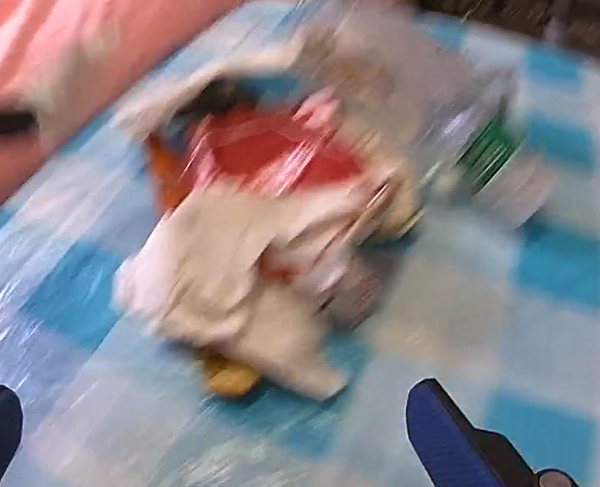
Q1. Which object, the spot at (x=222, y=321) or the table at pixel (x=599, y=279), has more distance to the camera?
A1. The table at pixel (x=599, y=279)

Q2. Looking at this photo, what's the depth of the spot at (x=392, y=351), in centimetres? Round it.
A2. 20 centimetres

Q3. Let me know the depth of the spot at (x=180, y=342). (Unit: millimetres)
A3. 205 millimetres

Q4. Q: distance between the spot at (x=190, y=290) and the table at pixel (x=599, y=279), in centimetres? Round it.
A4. 21 centimetres

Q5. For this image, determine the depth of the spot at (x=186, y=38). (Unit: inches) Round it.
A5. 16 inches

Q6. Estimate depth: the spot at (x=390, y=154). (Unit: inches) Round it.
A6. 10 inches

